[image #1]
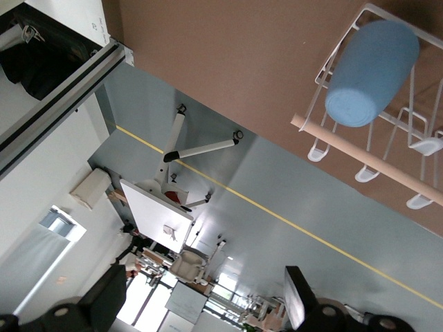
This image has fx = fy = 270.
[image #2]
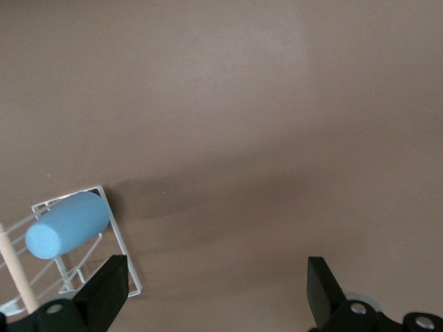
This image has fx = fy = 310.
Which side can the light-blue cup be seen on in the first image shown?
right
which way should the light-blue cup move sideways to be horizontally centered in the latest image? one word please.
right
